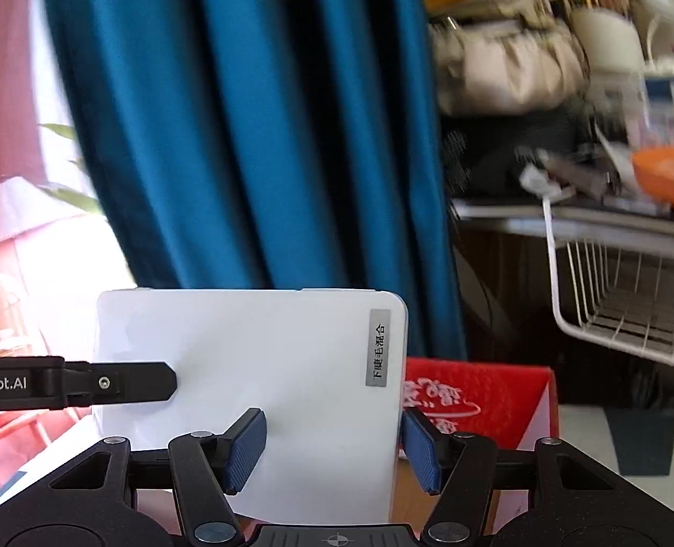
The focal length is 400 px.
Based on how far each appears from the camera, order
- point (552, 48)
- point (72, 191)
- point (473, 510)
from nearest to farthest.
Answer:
point (473, 510), point (552, 48), point (72, 191)

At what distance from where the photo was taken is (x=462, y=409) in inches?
12.57

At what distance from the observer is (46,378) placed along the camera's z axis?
0.107m

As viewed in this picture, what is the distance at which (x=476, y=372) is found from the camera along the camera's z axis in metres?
0.305

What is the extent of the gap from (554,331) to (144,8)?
2.568 feet

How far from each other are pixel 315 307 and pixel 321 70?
29.7cm

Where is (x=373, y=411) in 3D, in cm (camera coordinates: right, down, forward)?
(1.3, 4.8, 13.4)

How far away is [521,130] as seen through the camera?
1.271 ft

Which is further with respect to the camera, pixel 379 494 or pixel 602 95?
pixel 602 95

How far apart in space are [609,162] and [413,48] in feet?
0.751

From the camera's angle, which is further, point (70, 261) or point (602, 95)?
point (70, 261)

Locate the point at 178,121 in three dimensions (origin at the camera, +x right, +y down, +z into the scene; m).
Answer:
(-0.164, -0.164, 0.374)

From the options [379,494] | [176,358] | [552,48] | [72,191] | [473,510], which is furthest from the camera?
[72,191]

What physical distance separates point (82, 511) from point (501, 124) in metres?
0.454

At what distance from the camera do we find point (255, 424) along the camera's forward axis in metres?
0.123

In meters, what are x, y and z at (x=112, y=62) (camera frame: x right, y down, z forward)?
(-0.239, -0.238, 0.339)

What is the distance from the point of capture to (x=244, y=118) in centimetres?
37.6

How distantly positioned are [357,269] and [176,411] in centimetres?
31.4

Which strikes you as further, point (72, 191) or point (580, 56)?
point (72, 191)

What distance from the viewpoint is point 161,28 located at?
12.62 inches

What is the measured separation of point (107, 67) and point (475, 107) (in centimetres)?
39.8

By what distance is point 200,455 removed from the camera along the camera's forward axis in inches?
3.10

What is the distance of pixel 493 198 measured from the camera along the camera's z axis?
332mm
